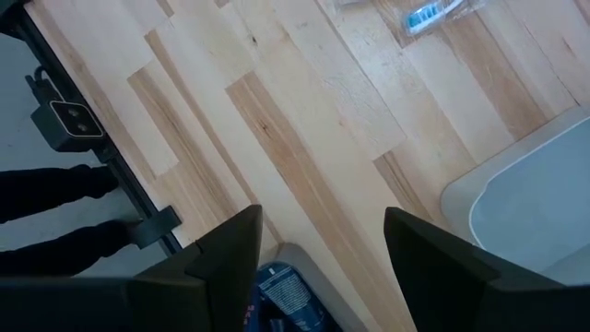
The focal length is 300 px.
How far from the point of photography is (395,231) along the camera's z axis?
3.75 inches

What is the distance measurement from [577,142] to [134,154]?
1.524 ft

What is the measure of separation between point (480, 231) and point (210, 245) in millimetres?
318

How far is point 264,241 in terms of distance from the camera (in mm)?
329

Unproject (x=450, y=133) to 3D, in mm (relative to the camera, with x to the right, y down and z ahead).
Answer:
(159, -36, 304)

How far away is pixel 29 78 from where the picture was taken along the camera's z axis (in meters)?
0.307

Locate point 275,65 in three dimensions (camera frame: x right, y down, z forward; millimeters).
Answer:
(-21, -109, 317)

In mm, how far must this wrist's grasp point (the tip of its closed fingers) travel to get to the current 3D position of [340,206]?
214

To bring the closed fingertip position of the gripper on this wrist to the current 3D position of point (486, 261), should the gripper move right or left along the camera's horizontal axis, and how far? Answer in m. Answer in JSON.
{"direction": "right", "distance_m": 0.032}

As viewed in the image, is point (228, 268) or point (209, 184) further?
point (209, 184)

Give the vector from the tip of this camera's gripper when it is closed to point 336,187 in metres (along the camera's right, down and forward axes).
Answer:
(0.034, 0.002, 0.209)

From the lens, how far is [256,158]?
0.324 meters

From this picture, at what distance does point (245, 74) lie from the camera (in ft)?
1.052

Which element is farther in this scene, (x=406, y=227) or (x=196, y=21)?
(x=196, y=21)

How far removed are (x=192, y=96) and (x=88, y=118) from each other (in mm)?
116

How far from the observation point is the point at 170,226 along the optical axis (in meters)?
0.331

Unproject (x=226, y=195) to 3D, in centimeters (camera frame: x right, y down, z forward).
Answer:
(-7.6, 3.1, 33.0)

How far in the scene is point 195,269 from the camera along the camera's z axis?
0.202 feet

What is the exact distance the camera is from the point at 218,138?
327 mm

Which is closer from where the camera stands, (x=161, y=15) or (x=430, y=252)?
(x=430, y=252)

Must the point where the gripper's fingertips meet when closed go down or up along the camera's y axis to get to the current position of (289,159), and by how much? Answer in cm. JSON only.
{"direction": "up", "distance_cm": 2.8}

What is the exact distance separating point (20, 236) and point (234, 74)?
1442mm

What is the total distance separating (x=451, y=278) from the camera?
6.7 centimetres

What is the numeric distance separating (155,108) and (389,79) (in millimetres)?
256

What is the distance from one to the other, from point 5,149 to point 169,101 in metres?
1.408
